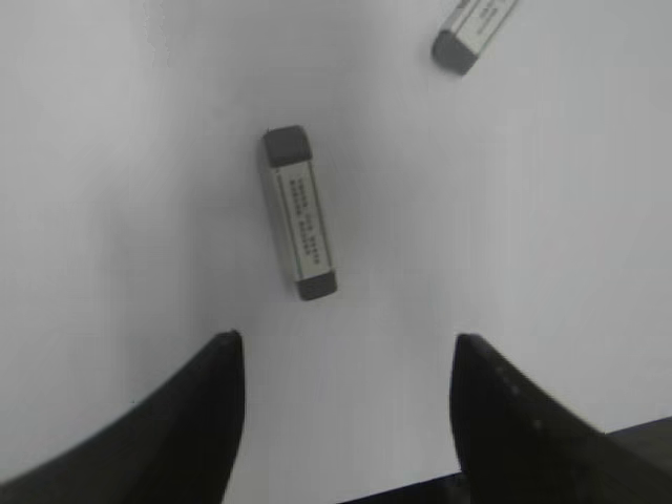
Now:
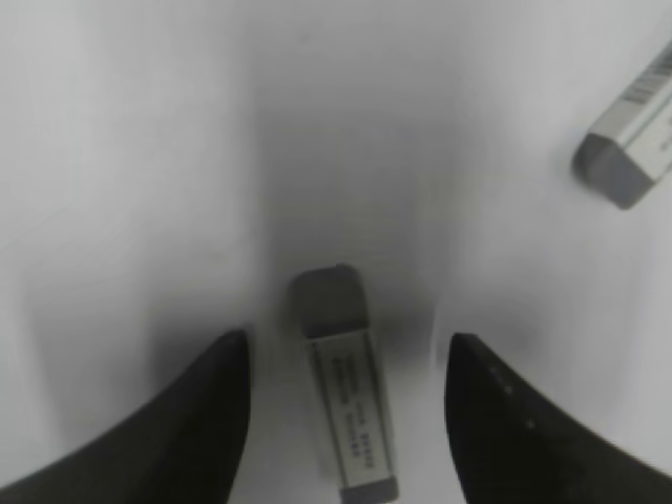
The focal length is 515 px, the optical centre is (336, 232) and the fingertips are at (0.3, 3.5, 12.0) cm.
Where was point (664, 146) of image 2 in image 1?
[479, 31]
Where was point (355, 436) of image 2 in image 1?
[306, 238]
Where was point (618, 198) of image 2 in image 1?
[458, 68]
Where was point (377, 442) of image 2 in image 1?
[321, 243]
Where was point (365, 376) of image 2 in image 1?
[311, 194]
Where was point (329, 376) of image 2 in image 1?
[288, 193]
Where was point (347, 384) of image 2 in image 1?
[299, 200]
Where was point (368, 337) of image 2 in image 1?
[311, 166]
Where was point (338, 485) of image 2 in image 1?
[296, 278]
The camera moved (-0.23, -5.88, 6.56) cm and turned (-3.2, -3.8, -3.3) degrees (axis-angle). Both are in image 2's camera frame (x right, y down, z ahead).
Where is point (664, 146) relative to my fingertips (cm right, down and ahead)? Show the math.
Match in image 1: (479, 31)
Lens distortion: small
Corrected for the turn = (479, 31) rotated by (3.2, 3.8, 3.3) degrees = (533, 2)
Parallax in y = 2 - 146 = -144 px
Pixels from centre = 2 - 232 = -230 px
Depth = (focal length × move down - pixels from centre × move ahead) / parallax = (515 × (-5.88) - (-230) × 6.56) / (-144) = (-3028.2 - (-1508.8)) / (-144) = -1519.4 / (-144) = 10.6 cm
Right of the camera = (x - centre x) × depth / focal length = (664 - 336) × 10.6 / 515 = 6.8 cm
Down from the camera = (y - centre y) × depth / focal length = (146 - 232) × 10.6 / 515 = -1.8 cm
From the fingertips = (right, down, depth) - fingertips = (6.8, -1.8, 10.6) - (0.3, 3.5, 12.0) = (6.5, -5.3, -1.4) cm
Is that point where the fingertips would close? no
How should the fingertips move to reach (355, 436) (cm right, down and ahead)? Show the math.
Match in image 1: (306, 238)
Lens distortion: small
Corrected for the turn = (306, 238) rotated by (3.2, 3.8, 3.3) degrees = (341, 208)
Parallax in y = 208 - 436 = -228 px
Pixels from centre = 208 - 232 = -24 px
Depth = (focal length × move down - pixels from centre × move ahead) / parallax = (515 × (-5.88) - (-24) × 6.56) / (-228) = (-3028.2 - (-157.44)) / (-228) = -2870.76 / (-228) = 12.6 cm
Right of the camera = (x - centre x) × depth / focal length = (355 - 336) × 12.6 / 515 = 0.5 cm
Down from the camera = (y - centre y) × depth / focal length = (436 - 232) × 12.6 / 515 = 5.0 cm
From the fingertips = (right, down, depth) - fingertips = (0.5, 5.0, 12.6) - (0.3, 3.5, 12.0) = (0.2, 1.5, 0.6) cm
Is that point where the fingertips would close? maybe
